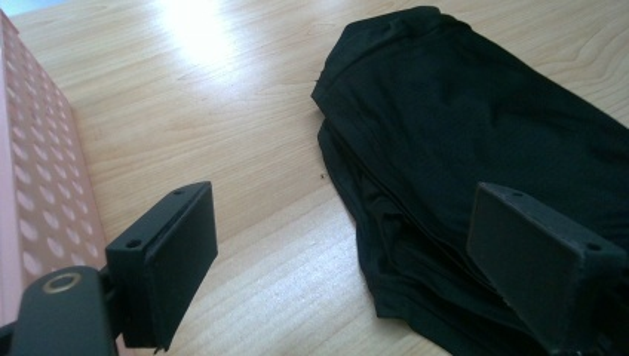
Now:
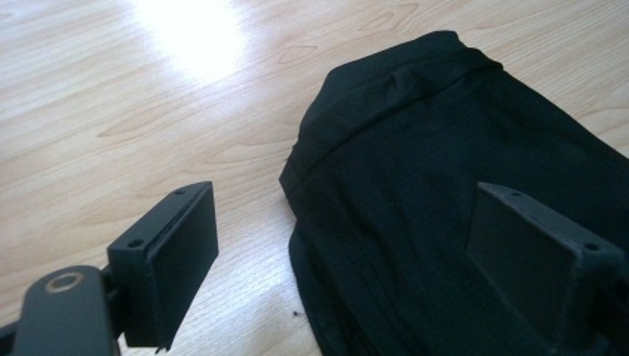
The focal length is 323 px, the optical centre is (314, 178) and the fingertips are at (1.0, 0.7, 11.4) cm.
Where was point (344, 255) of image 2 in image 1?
[356, 130]
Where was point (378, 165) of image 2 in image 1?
[378, 76]
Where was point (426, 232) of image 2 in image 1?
[412, 115]
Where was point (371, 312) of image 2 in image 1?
[374, 159]
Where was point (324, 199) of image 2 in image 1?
[342, 97]
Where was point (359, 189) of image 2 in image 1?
[366, 89]
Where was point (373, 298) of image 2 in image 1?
[375, 152]
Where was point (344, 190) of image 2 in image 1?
[356, 91]
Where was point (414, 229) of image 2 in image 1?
[403, 113]
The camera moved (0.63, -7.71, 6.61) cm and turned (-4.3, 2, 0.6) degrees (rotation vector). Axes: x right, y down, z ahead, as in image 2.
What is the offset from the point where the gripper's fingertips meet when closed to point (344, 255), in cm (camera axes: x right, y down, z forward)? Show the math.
Match in image 1: (356, 130)
Lens distortion: small
Without the rotation = (356, 130) rotated by (4.3, -2, -0.6) degrees = (344, 105)
Shift in y = 105 − 255 = -150 px
Pixels from centre = 105 − 178 = -73 px
Depth = (focal length × move down − pixels from centre × move ahead) / shift = (323 × (-7.71) − (-73) × 6.61) / (-150) = (-2490.33 − (-482.53)) / (-150) = -2007.8 / (-150) = 13.4 cm
Right of the camera = (x − centre x) × depth / focal length = (344 − 314) × 13.4 / 323 = 1.2 cm
Down from the camera = (y − centre y) × depth / focal length = (255 − 178) × 13.4 / 323 = 3.2 cm
From the fingertips = (right, down, depth) − fingertips = (1.2, 3.2, 13.4) − (1.0, 0.7, 11.4) = (0.2, 2.5, 2.0) cm
Would the fingertips close on that exact spot? no
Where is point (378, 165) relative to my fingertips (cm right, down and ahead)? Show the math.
Match in image 1: (378, 76)
Lens distortion: small
Without the rotation = (378, 76) rotated by (4.3, -2, -0.6) degrees = (367, 49)
Shift in y = 49 − 165 = -116 px
Pixels from centre = 49 − 178 = -129 px
Depth = (focal length × move down − pixels from centre × move ahead) / shift = (323 × (-7.71) − (-129) × 6.61) / (-116) = (-2490.33 − (-852.69)) / (-116) = -1637.64 / (-116) = 14.1 cm
Right of the camera = (x − centre x) × depth / focal length = (378 − 314) × 14.1 / 323 = 2.8 cm
Down from the camera = (y − centre y) × depth / focal length = (165 − 178) × 14.1 / 323 = -0.6 cm
From the fingertips = (right, down, depth) − fingertips = (2.8, -0.6, 14.1) − (1.0, 0.7, 11.4) = (1.8, -1.3, 2.7) cm
Would the fingertips close on that exact spot? no
